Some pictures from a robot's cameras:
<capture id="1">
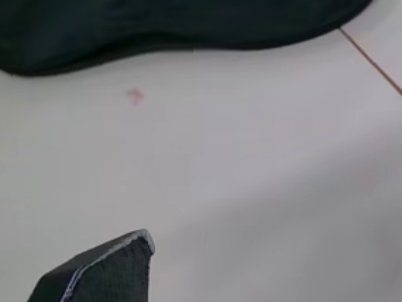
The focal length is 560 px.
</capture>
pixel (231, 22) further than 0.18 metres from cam Yep
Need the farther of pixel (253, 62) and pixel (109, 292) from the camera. Pixel (253, 62)
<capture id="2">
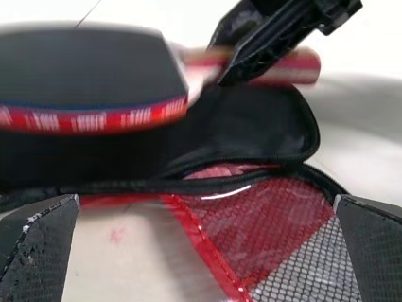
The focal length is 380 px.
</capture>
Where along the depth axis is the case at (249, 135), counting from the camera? 0.28 metres
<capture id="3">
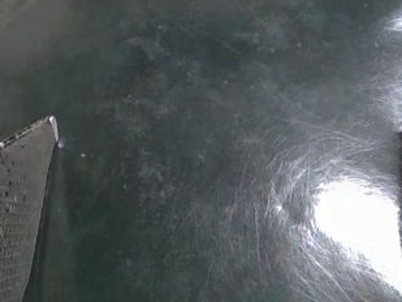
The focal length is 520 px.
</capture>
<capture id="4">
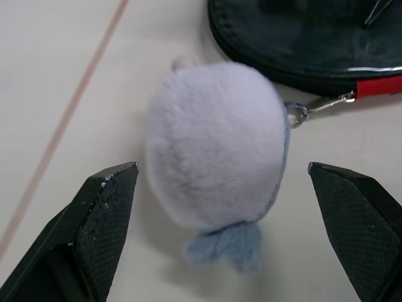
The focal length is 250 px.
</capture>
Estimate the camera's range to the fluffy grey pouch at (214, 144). 0.09 metres
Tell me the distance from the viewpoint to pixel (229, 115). 0.10 metres
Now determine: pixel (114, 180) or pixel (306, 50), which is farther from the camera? Pixel (306, 50)
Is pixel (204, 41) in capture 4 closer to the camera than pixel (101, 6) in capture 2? Yep
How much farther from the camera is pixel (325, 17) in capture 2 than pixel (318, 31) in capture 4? 0.06 metres
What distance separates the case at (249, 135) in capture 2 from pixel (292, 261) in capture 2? 0.10 metres
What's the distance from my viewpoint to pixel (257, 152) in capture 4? 0.09 metres
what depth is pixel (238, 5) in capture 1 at 0.35 metres
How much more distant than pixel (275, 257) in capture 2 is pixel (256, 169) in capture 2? 0.04 metres
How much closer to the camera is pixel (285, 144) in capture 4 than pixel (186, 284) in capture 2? 0.11 metres
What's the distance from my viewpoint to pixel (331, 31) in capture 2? 0.24 metres
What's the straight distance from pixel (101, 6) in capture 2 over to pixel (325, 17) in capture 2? 0.26 metres
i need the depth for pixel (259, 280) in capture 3 0.09 metres
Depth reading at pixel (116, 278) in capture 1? 0.09 metres
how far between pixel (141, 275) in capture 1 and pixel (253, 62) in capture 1 0.25 metres
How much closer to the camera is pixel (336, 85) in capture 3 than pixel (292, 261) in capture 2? 0.11 metres
